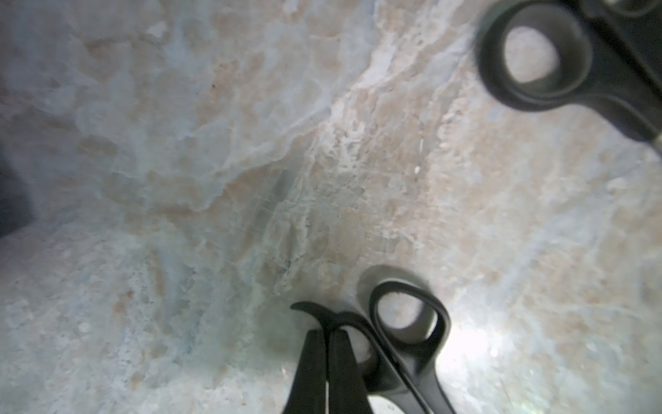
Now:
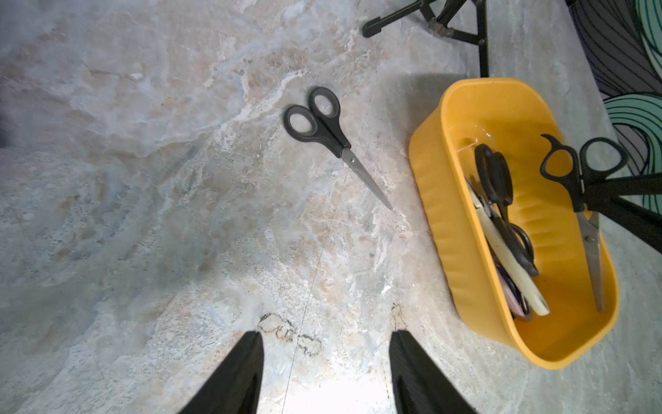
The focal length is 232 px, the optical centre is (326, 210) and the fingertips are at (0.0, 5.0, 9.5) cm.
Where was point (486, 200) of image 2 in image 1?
out of view
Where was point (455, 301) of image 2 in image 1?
out of view
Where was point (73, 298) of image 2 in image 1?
out of view
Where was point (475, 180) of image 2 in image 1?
out of view
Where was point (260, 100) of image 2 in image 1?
[417, 15]
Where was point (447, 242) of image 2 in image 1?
out of view
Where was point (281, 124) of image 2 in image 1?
[473, 70]
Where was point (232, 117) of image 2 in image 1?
[354, 80]
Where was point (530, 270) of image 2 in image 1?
out of view
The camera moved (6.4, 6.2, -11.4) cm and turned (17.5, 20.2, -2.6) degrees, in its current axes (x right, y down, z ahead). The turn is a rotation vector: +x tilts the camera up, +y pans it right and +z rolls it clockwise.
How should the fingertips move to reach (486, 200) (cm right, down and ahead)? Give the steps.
Match in image 1: out of view, so can't triangulate
Depth ≈ 26.4 cm
Right of the camera = (x - centre x) × depth / focal length = (486 - 326) × 26.4 / 232 = 18.2 cm
Down from the camera = (y - centre y) × depth / focal length = (200 - 210) × 26.4 / 232 = -1.1 cm
Offset = (right, down, depth) - fingertips = (18.2, -1.1, 26.4) - (0.0, 5.0, 9.5) = (18.2, -6.1, 16.9) cm
If I closed now, would that point be between the fingertips? no
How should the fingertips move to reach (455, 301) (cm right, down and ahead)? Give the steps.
Match in image 1: out of view, so can't triangulate
Depth ≈ 23.5 cm
Right of the camera ≈ 13.1 cm
Down from the camera ≈ 8.6 cm
Offset = (right, down, depth) - fingertips = (13.1, 8.6, 23.5) - (0.0, 5.0, 9.5) = (13.1, 3.6, 14.0) cm
If I closed now, would that point be between the fingertips? no
